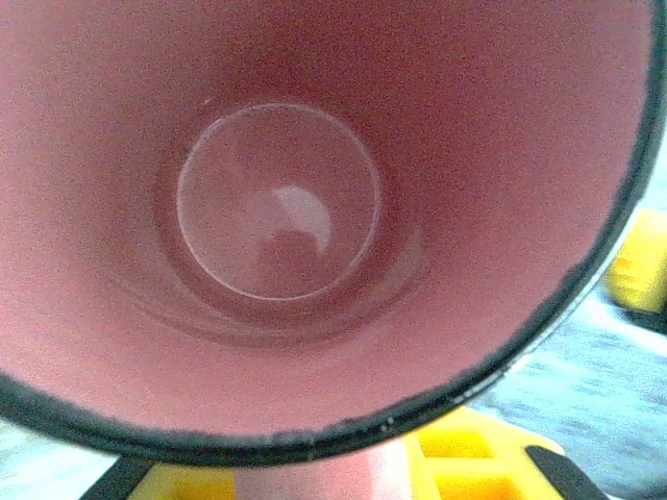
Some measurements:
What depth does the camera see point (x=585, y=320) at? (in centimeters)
64.9 cm
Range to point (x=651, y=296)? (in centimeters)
22.7 cm
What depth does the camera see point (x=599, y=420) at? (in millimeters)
670 mm
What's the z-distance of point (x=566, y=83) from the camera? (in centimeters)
5.9 cm
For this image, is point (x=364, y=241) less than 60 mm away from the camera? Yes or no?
no
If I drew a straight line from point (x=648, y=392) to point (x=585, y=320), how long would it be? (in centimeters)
14.1 cm
